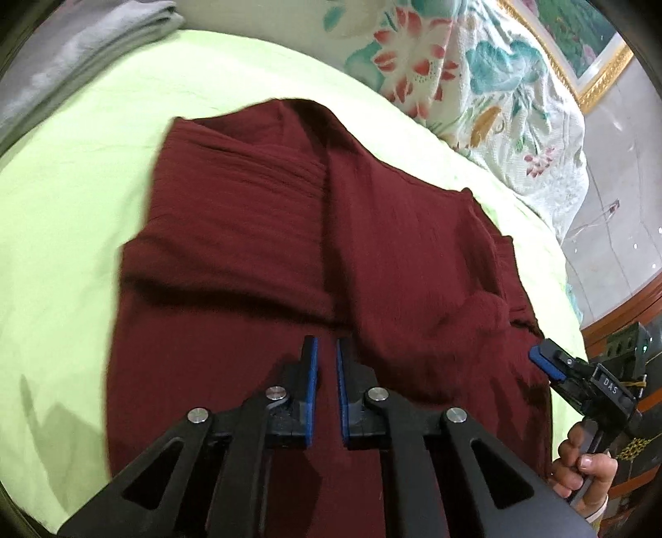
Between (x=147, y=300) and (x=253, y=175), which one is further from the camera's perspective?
(x=253, y=175)

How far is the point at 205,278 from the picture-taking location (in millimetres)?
113

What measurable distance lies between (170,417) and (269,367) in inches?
2.34

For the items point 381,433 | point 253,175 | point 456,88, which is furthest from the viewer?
point 456,88

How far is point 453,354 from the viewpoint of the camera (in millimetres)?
138

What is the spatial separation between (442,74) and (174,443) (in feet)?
1.807

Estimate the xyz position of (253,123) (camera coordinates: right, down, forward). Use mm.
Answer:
(-63, -134, 186)

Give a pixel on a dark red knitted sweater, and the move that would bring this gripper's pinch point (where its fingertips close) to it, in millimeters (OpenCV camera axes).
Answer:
(248,228), offset (-45, -64, 12)

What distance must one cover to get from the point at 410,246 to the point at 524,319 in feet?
0.724

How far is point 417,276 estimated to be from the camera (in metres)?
0.187

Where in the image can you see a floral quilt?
(476,75)

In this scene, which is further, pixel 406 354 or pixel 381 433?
pixel 406 354

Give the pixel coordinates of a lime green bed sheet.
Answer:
(83,186)

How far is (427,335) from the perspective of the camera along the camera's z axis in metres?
0.152

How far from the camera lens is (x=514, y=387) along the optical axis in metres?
0.207

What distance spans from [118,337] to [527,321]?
0.415 meters

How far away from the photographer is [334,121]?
0.209 metres

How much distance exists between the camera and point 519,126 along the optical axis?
15.36 inches

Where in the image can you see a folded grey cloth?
(83,50)

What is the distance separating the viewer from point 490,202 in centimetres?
39.4

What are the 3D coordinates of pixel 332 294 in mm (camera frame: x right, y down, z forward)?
(4, 10, 155)
